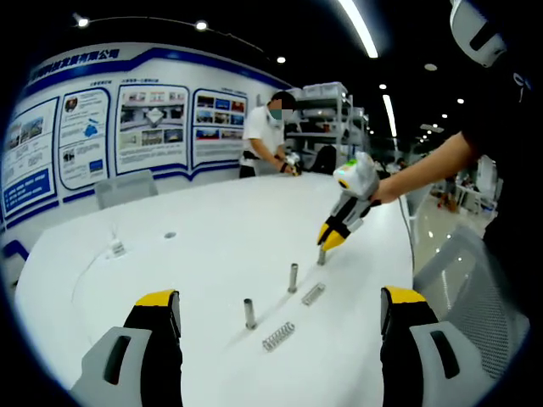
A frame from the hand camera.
distance from the spot at pixel (207, 316) to the person at (262, 135) is roughly 144.6 cm
The depth of the person at (262, 135) is 144.0 cm.
Relative to the camera, the spot at pixel (229, 89) sits at a depth of 220.5 cm.
Of the spot at pixel (271, 180) and the spot at pixel (207, 316), the camera is farther from the spot at pixel (271, 180).
The spot at pixel (386, 232) lies at a distance from the spot at pixel (411, 208) of about 71.2 cm.
